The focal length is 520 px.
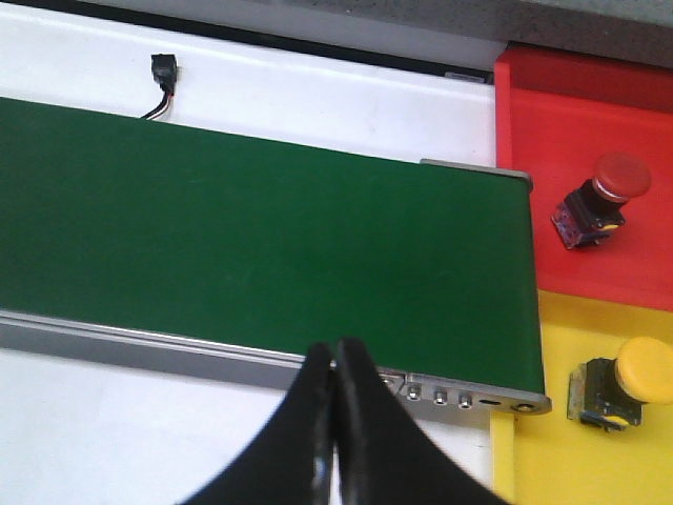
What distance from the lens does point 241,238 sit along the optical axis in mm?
316

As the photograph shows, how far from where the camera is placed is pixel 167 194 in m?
0.328

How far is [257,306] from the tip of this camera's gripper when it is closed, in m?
0.184

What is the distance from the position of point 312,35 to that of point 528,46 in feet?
0.653

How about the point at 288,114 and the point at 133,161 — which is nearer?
the point at 133,161

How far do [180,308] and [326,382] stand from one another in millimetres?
215

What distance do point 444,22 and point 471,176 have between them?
0.577 ft

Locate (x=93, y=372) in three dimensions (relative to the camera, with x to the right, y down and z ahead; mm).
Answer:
(-155, 85, 336)

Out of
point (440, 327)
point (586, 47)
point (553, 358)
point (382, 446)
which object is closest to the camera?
point (382, 446)

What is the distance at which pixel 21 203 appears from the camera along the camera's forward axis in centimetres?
31.6

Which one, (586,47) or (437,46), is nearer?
(586,47)

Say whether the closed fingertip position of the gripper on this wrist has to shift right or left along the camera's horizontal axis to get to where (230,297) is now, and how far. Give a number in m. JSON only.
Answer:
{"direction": "left", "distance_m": 0.061}

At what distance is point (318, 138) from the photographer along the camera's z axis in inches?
17.87

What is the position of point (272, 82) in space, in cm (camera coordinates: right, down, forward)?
(-5.6, -14.7, 48.6)

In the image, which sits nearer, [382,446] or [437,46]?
[382,446]

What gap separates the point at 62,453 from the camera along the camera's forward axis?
1.016 feet

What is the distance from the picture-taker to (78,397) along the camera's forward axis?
32.8 cm

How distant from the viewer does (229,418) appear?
1.076 ft

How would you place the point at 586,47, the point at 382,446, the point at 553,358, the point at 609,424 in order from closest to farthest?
the point at 382,446
the point at 609,424
the point at 553,358
the point at 586,47

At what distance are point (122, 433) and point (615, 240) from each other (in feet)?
1.275

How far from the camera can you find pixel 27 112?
35.2cm

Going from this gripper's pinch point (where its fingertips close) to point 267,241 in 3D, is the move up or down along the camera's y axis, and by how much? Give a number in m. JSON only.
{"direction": "up", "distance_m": 0.031}

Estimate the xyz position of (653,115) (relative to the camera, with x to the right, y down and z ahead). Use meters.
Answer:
(0.306, -0.119, 0.499)

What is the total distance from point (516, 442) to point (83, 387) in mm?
277

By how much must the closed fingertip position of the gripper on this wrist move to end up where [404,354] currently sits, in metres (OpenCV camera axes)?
(0.036, 0.031, 0.171)

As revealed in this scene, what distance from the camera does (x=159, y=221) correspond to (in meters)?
0.318

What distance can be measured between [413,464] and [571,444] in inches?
12.49
